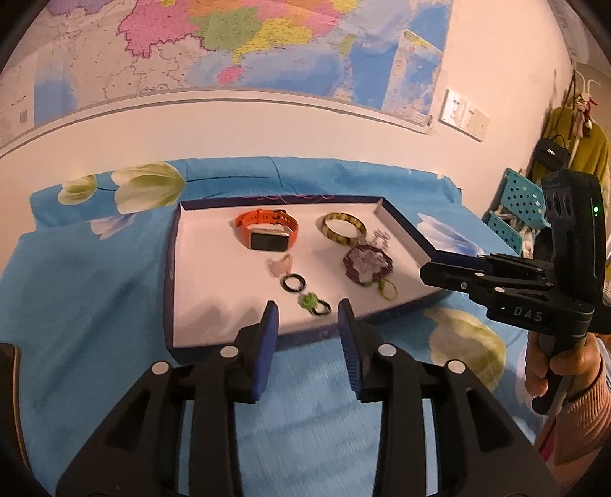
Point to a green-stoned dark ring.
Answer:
[315,303]

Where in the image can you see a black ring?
[293, 283]

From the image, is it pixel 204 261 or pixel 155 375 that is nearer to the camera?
pixel 155 375

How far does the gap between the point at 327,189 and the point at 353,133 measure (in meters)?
0.119

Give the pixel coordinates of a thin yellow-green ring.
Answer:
(387, 290)

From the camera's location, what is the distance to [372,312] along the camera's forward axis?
0.179 metres

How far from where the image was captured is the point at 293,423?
0.128 m

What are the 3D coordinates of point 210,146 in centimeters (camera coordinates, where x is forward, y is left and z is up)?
(31.5, 14.8, 15.4)

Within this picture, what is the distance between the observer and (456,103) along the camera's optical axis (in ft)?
1.329

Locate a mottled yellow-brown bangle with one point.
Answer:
(342,228)

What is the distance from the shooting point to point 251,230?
239 millimetres

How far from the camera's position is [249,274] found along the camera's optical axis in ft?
0.736

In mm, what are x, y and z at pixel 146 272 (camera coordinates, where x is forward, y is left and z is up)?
(193, 159, -25)

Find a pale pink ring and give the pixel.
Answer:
[281,266]

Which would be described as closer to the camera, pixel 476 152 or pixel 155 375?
pixel 155 375

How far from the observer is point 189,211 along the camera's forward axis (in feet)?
0.850

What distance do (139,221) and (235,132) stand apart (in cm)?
19.2

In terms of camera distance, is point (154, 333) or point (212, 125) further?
point (212, 125)

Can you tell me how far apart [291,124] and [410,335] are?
1.118 ft

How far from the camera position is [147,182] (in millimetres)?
284

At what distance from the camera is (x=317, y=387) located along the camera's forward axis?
15.2 cm

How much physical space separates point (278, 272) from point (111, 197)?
0.292 m

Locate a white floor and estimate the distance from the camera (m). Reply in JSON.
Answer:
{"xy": [207, 286], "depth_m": 0.201}
